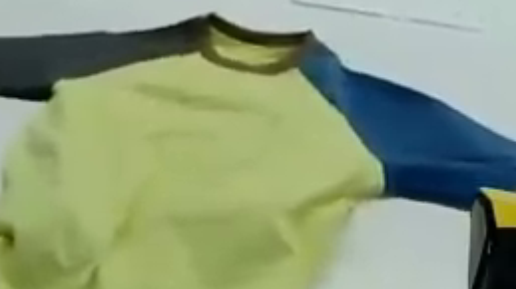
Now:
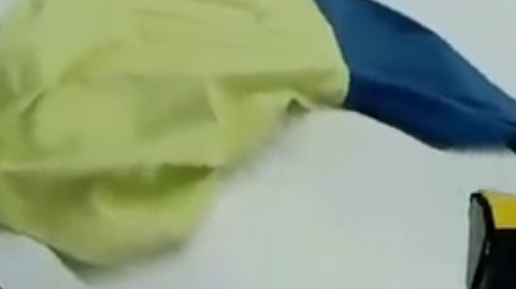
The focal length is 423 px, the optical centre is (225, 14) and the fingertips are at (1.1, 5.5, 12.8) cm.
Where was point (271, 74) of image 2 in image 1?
[325, 191]
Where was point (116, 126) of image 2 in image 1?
[189, 278]
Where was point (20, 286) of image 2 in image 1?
out of view
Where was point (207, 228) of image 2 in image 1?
out of view
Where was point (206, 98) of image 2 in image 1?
[277, 234]
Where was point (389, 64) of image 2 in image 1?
[409, 144]
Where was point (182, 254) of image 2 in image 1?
out of view
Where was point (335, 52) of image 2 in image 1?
[358, 145]
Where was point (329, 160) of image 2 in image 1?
[388, 252]
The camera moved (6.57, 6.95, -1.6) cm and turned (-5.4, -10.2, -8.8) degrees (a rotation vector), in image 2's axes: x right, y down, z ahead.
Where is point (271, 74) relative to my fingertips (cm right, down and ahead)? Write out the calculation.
Same point in image 1: (325, 191)
Lens distortion: large, but it mostly cancels out here
Without the rotation = (325, 191) rotated by (5.4, 10.2, 8.8) degrees = (377, 173)
Disparity in x = 377 − 271 = 106 px
Pixels from centre = 377 − 225 = 152 px
Depth = (focal length × move right − pixels from centre × move ahead) ÷ disparity = (423 × 6.57 − 152 × (-1.6)) ÷ 106 = (2779.11 − (-243.2)) ÷ 106 = 3022.31 ÷ 106 = 28.5 cm
Right of the camera = (x − centre x) × depth ÷ focal length = (271 − 225) × 28.5 ÷ 423 = 3.1 cm
Down from the camera = (y − centre y) × depth ÷ focal length = (74 − 14) × 28.5 ÷ 423 = 4.0 cm
Offset = (right, down, depth) − fingertips = (3.1, 4.0, 28.5) − (1.1, 5.5, 12.8) = (2.0, -1.5, 15.7) cm
Between the fingers? no
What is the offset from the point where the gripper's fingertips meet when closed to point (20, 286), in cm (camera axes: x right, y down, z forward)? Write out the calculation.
Same point in image 1: out of view, so can't triangulate
Depth ≈ 17.1 cm
Right of the camera ≈ -10.9 cm
Down from the camera ≈ 14.4 cm
Offset = (right, down, depth) − fingertips = (-10.9, 14.4, 17.1) − (1.1, 5.5, 12.8) = (-12.0, 8.9, 4.3) cm
Between the fingers? no
